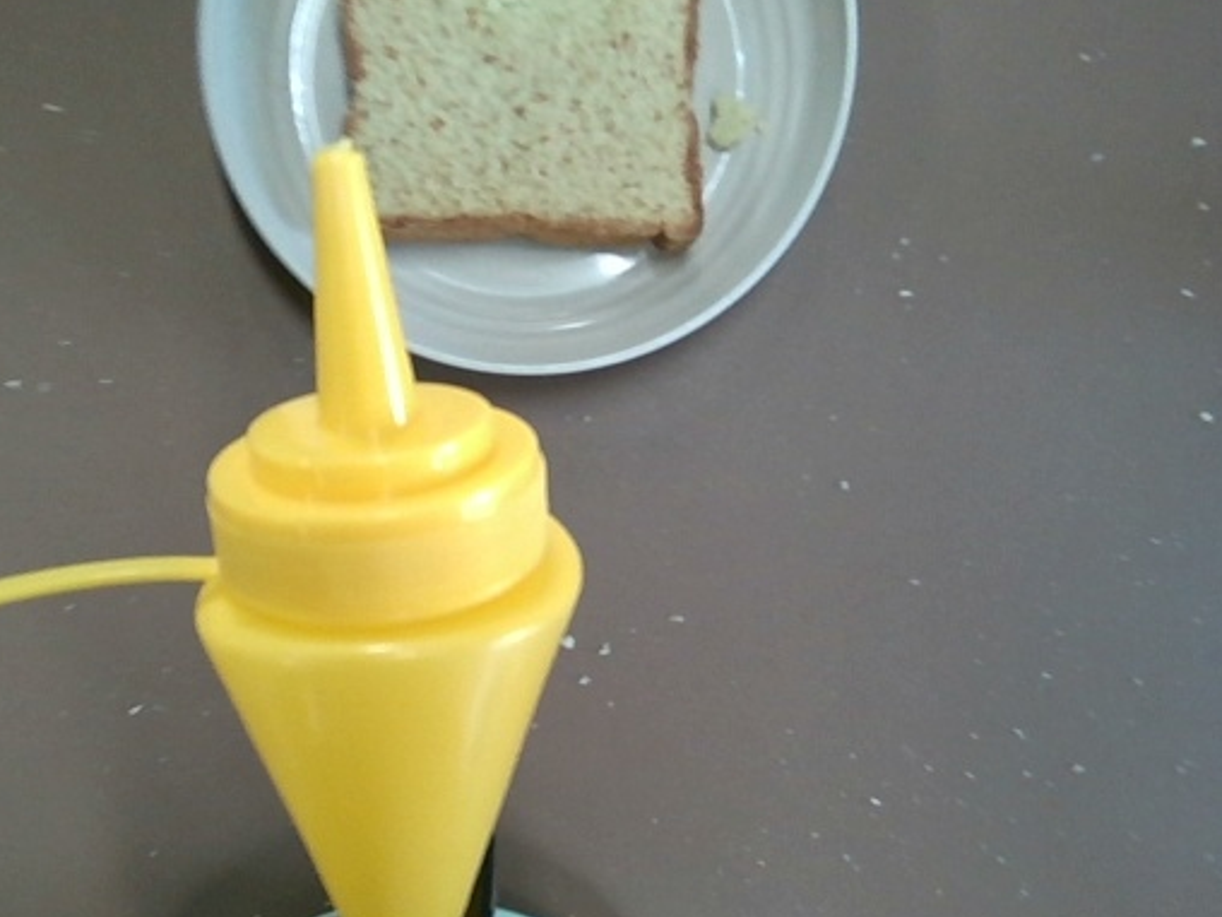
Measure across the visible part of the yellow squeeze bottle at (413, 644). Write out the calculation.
Physical size ≈ 4.0 cm
Edge pixels: (205, 586), (543, 681)
Size in the image = √((543 − 205)² + (681 − 586)²) = 351 px
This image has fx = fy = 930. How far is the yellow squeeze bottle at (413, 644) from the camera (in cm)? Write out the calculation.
Distance from the camera = focal length × physical size ÷ size in the image = 930 × 4.0 ÷ 351 = 10.6 cm
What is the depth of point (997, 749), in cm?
32.1
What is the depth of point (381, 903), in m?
0.111
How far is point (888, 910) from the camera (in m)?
0.324
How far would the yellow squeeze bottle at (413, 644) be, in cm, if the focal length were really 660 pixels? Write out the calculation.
Distance from the camera = focal length × physical size ÷ size in the image = 660 × 4.0 ÷ 351 = 7.5 cm
